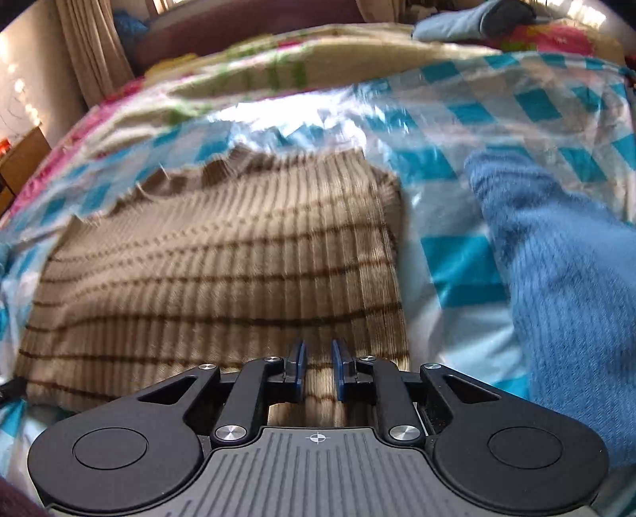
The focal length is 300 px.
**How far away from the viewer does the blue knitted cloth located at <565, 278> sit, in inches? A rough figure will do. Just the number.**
5

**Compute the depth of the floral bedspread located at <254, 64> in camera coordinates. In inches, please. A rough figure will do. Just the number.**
18

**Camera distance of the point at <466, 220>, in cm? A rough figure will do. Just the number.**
20

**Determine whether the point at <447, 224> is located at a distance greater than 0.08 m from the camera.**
yes

